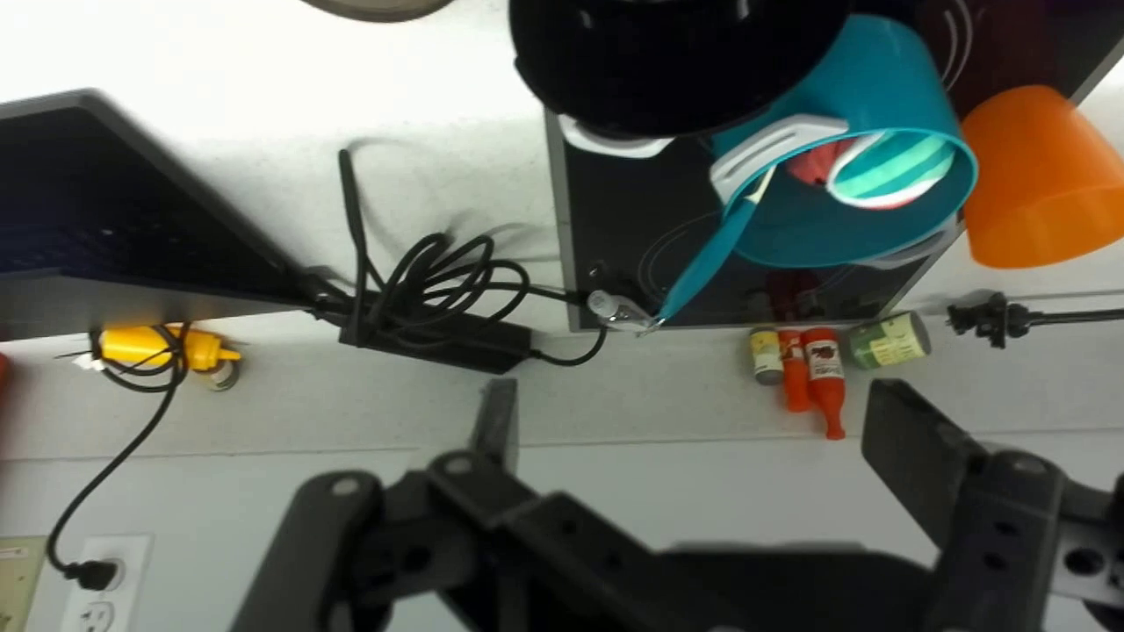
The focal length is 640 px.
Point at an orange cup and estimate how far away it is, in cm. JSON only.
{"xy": [1040, 179], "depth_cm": 31.5}
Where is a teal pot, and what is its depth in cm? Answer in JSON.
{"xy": [881, 88], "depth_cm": 27.0}
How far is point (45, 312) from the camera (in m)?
0.44
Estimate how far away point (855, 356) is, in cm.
63.1
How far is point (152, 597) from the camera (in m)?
0.62
